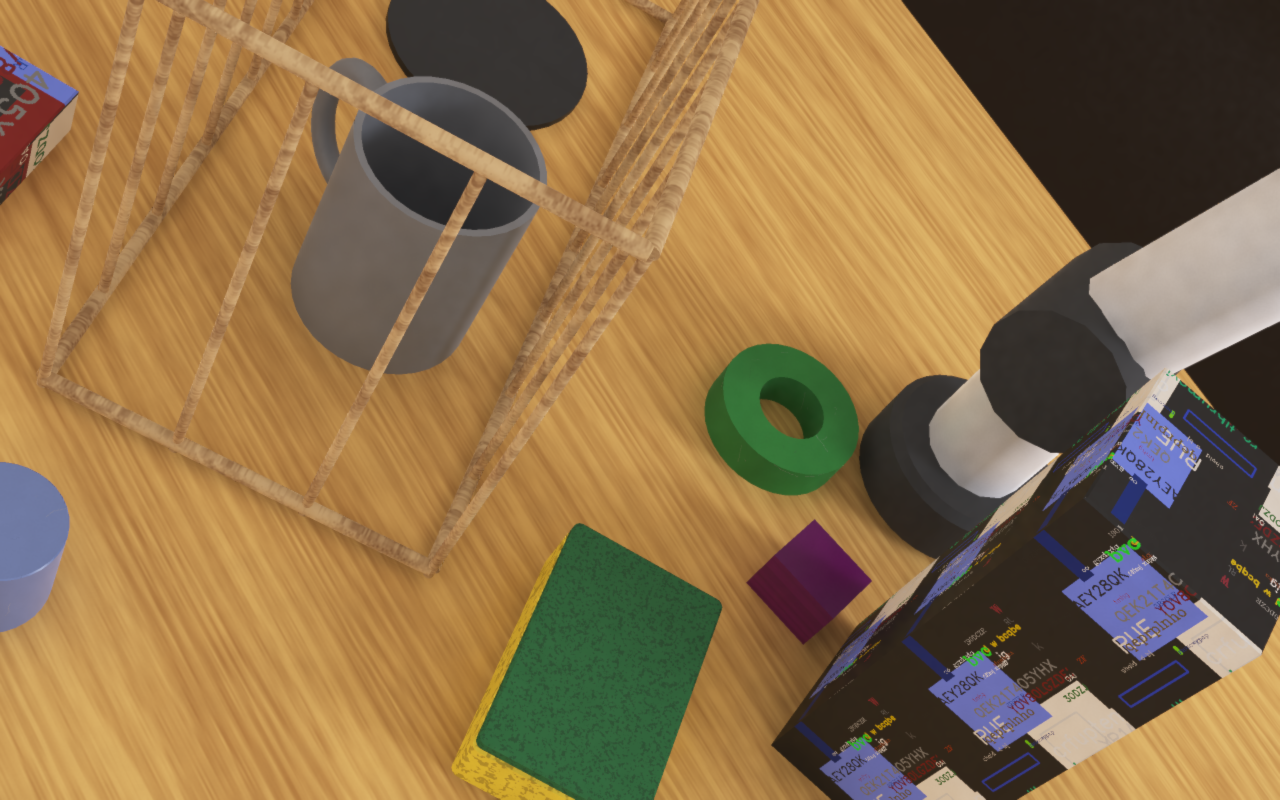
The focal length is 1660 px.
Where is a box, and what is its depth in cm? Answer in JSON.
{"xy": [1058, 615], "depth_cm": 53.4}
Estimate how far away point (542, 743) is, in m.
0.579
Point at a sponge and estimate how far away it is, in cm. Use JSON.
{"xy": [590, 679], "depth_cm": 60.0}
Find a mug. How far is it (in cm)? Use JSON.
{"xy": [394, 243], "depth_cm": 61.3}
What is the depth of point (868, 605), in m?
0.716
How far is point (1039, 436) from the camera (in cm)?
67.2
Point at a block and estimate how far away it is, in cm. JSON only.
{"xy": [809, 582], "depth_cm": 67.6}
